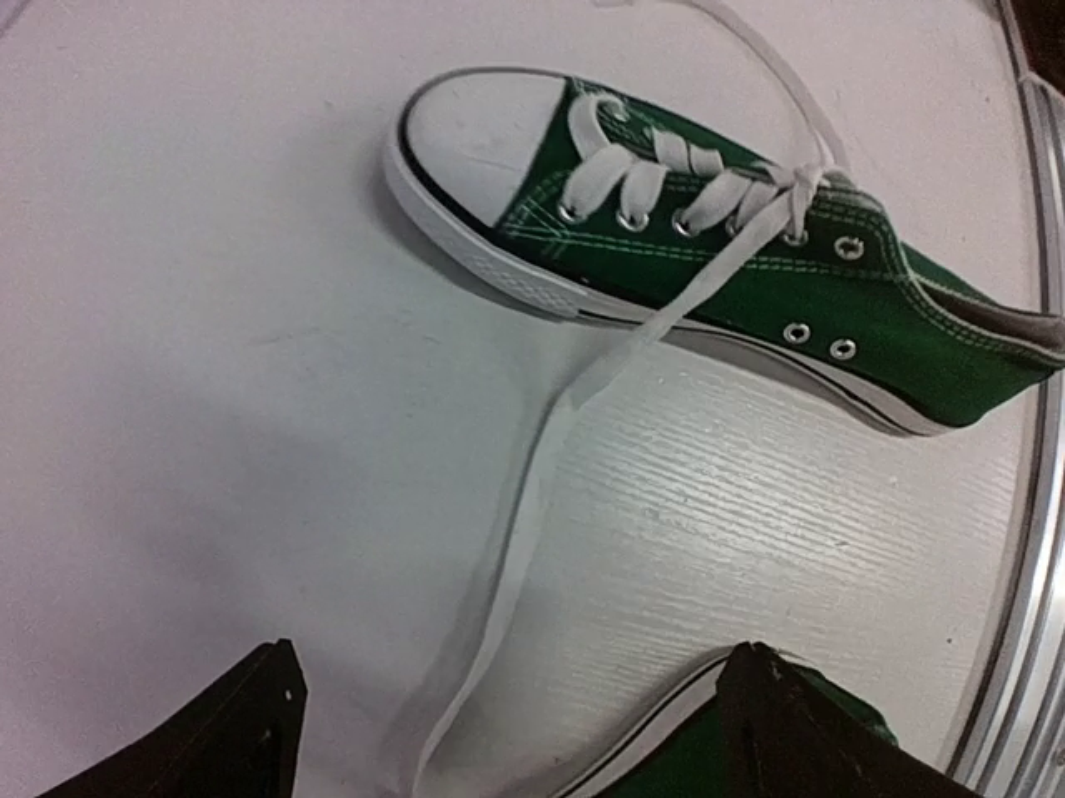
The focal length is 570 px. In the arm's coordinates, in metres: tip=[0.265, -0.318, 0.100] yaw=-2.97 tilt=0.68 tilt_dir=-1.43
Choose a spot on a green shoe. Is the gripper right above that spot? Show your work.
Green shoe: at (589, 200)
Going straight down, the gripper lands at: (515, 603)
Gap right in the picture ≈ 0.022 m
Gap up in the picture ≈ 0.120 m
Picture right, in the arm's axes = (cos(yaw), sin(yaw)) = (cos(-2.97), sin(-2.97)) = (-0.985, -0.171)
Picture up, in the arm's axes = (-sin(yaw), cos(yaw)) = (0.171, -0.985)
Move = gap right * picture right + gap up * picture up = 0.022 * (-0.985, -0.171) + 0.120 * (0.171, -0.985) = (-0.001, -0.122) m
Target = tip + move = (0.265, -0.318) + (-0.001, -0.122) = (0.264, -0.440) m
Distance to move = sqrt((-0.001)^2 + (-0.122)^2) = 0.122 m
Lined up (within 0.02 m)? 0.122 >= 0.02, so no
